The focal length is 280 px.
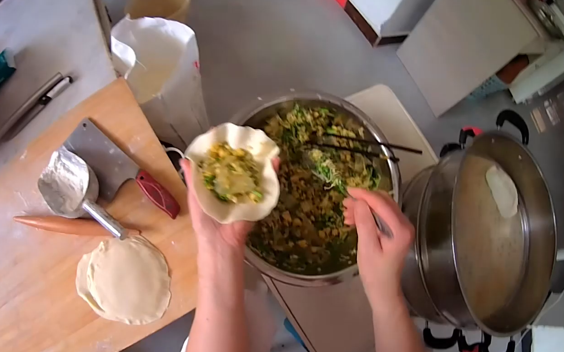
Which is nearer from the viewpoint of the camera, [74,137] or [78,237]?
[78,237]

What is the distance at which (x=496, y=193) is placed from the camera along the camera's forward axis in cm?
42.5

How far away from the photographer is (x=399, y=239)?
0.275 m

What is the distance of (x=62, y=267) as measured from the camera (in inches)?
15.08

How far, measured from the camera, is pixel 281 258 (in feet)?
1.571

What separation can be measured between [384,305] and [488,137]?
334mm

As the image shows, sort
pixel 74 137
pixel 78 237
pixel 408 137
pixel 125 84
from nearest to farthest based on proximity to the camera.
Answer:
pixel 78 237 → pixel 74 137 → pixel 125 84 → pixel 408 137

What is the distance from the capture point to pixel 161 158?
0.482m

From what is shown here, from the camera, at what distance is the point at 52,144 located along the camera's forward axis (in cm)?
45.2

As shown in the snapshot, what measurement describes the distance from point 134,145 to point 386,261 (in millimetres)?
469

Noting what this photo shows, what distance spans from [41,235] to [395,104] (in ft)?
2.826

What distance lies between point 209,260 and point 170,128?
477 mm

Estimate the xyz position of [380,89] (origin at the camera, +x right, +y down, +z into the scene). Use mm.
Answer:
(256, -224, 668)

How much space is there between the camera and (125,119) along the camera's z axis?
496 mm

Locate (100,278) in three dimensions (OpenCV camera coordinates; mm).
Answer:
(-312, 177, 386)

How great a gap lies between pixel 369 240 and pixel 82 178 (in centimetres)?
50.1

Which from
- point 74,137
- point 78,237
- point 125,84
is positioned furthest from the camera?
point 125,84

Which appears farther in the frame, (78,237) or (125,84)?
(125,84)

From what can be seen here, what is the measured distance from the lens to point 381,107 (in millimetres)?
649

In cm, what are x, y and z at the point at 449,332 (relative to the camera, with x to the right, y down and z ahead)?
(35.5, 31.3, 43.2)

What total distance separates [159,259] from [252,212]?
0.695ft

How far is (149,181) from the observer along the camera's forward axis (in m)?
0.447
